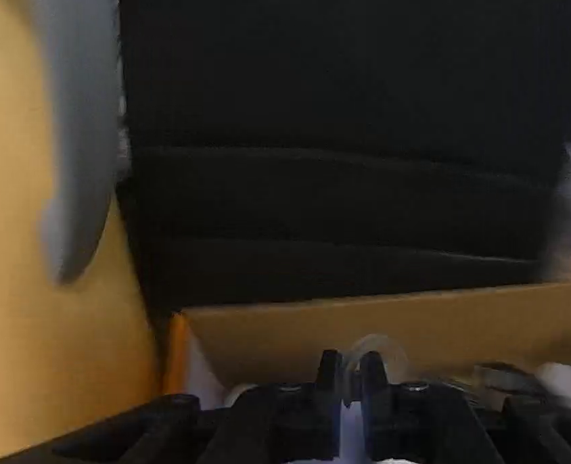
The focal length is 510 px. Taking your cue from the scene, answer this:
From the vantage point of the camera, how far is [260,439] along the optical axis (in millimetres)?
79

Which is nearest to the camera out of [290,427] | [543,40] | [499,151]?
[290,427]

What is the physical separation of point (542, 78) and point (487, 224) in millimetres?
95

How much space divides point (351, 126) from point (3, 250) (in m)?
0.182

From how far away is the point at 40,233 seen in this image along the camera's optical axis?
0.449 feet

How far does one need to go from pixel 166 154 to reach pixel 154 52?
58 millimetres

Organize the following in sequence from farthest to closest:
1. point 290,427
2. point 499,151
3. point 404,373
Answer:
point 404,373, point 499,151, point 290,427

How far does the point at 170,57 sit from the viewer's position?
0.245 metres

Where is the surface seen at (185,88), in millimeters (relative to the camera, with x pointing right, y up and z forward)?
(-54, 74, 254)

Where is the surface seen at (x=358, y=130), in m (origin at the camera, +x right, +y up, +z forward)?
(0.037, 0.053, 0.259)

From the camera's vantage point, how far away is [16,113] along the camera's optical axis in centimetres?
12.6

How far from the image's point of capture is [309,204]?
11.33 inches

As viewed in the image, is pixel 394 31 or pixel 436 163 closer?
pixel 394 31

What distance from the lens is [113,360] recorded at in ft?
0.628

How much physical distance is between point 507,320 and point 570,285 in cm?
4.4

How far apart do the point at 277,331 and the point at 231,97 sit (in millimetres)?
123

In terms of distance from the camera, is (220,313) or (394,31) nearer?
(394,31)

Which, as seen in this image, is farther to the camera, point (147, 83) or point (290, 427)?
point (147, 83)

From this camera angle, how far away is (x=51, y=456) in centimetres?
7.0

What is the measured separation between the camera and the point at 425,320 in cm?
26.2

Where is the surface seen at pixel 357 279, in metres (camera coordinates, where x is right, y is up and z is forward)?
(0.045, -0.029, 0.315)

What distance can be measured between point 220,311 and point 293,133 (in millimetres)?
99

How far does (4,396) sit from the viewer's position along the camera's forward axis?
0.156 meters
